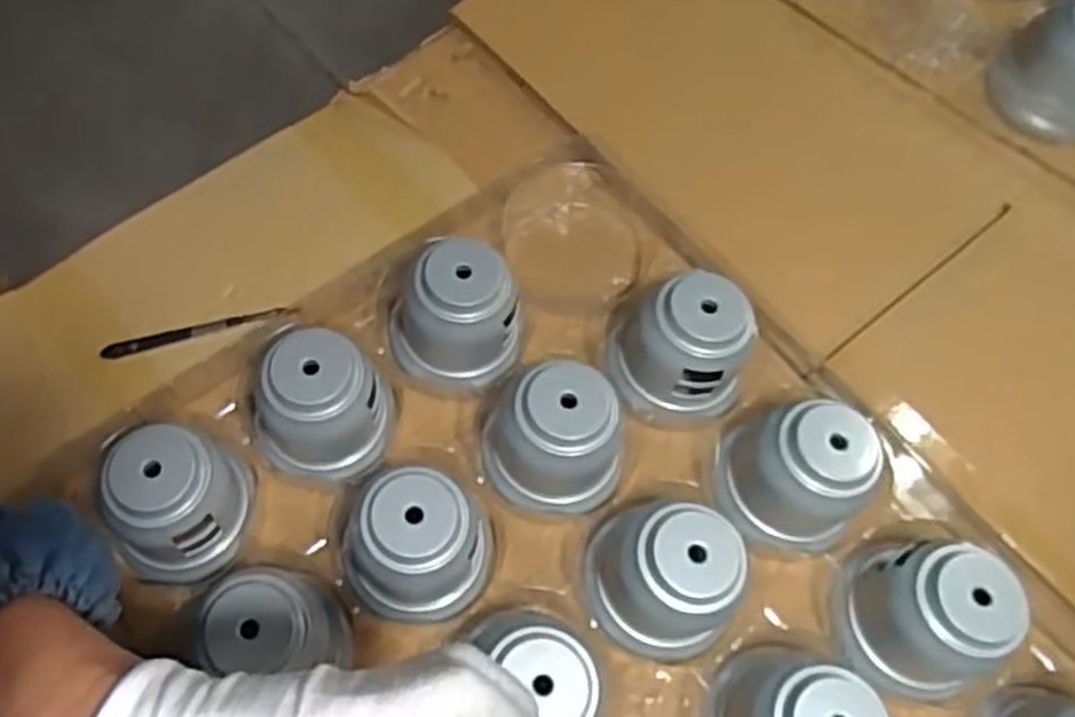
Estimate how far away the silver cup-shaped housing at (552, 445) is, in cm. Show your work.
Edges: (552, 358), (552, 513)
Physical size across the line of sight ≈ 9.4 cm
Apparent size = 513 - 358 = 155 px
Focal length ≈ 890 px
Depth = focal length × physical size / apparent size = 890 × 9.4 / 155 = 54.0 cm
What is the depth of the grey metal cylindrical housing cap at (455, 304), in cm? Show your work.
Edges: (455, 236), (456, 389)
Physical size across the line of sight ≈ 9.9 cm
Apparent size = √((456 - 455)² + (389 - 236)²) = 153 px
Depth = focal length × physical size / apparent size = 890 × 9.9 / 153 = 57.6 cm
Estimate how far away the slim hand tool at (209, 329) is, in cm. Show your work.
Edges: (98, 355), (294, 307)
Physical size across the line of sight ≈ 14.0 cm
Apparent size = √((294 - 98)² + (355 - 307)²) = 202 px
Depth = focal length × physical size / apparent size = 890 × 14.0 / 202 = 61.7 cm
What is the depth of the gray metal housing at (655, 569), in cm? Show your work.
Edges: (583, 575), (748, 575)
Physical size across the line of sight ≈ 9.5 cm
Apparent size = 748 - 583 = 165 px
Depth = focal length × physical size / apparent size = 890 × 9.5 / 165 = 51.2 cm
